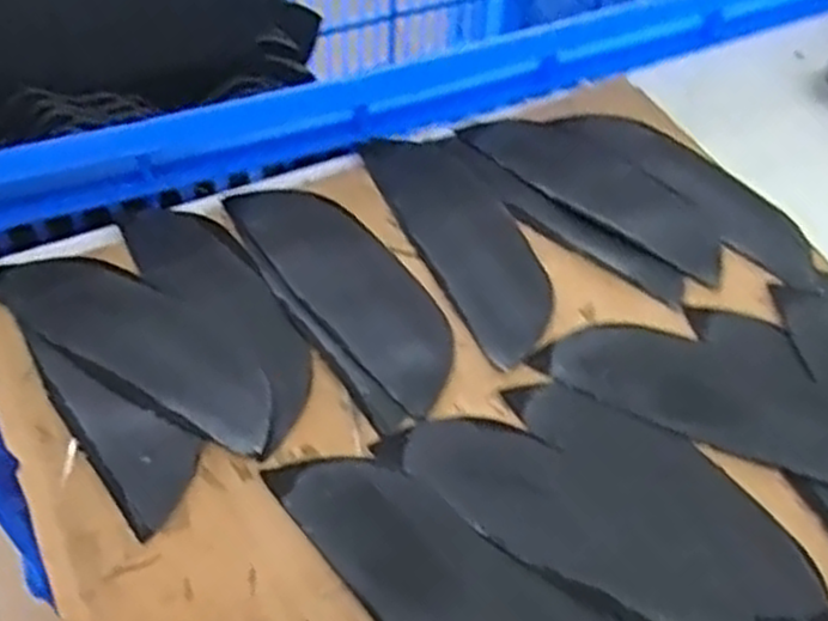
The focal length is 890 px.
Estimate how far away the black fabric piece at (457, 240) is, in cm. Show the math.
Endpoints: (388, 141), (530, 353)
Actual size ≈ 11.8 cm
Size in pixels = √((530 - 388)² + (353 - 141)²) = 255 px
Depth = focal length × actual size / size in pixels = 890 × 11.8 / 255 = 41.2 cm
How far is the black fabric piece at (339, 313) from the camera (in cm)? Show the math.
Endpoints: (255, 192), (423, 418)
Actual size ≈ 12.5 cm
Size in pixels = √((423 - 255)² + (418 - 192)²) = 282 px
Depth = focal length × actual size / size in pixels = 890 × 12.5 / 282 = 39.5 cm
